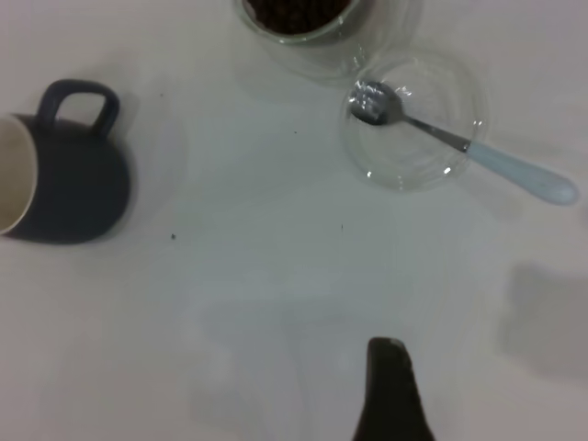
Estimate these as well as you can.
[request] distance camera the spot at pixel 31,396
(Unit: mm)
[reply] 472mm.
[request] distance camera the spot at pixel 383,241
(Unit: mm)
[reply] 350mm.
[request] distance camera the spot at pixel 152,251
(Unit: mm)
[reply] 426mm.
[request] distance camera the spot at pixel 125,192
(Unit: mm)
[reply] 433mm.
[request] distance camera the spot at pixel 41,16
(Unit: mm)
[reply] 490mm.
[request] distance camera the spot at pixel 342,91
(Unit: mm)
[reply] 367mm.
